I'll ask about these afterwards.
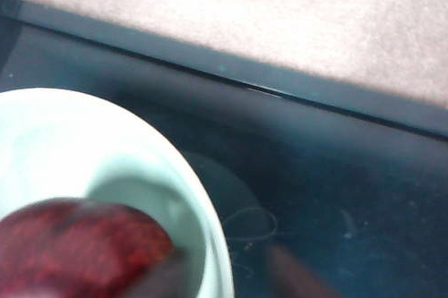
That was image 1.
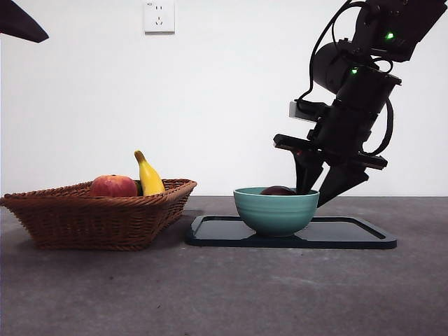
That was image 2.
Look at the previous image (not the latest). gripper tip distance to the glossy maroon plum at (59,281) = 5 centimeters
